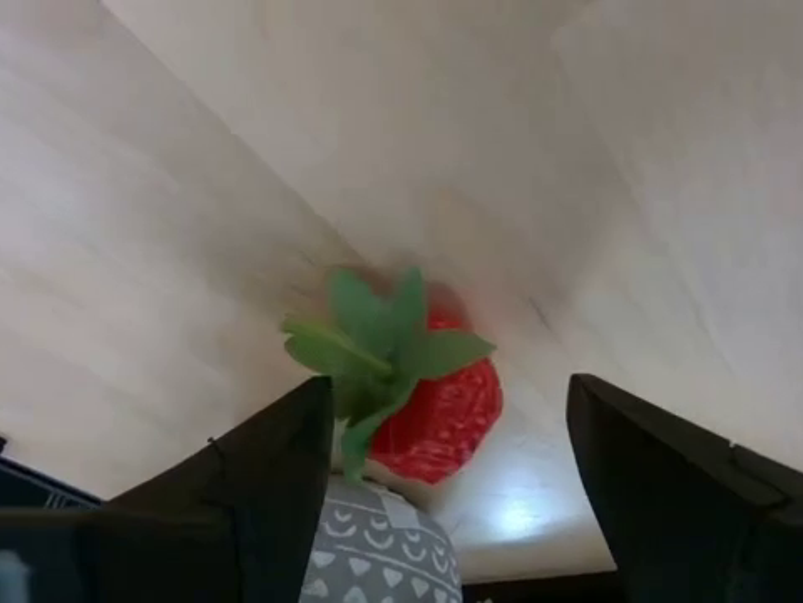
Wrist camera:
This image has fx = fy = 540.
Input: Are the robot's fingers to the right of the green spiky plant near (378, 350)?
Output: yes
Input: In the picture, does the path from the green spiky plant near (378, 350) to the red strawberry-like fruit near (425, 441) go down or up?
Output: down
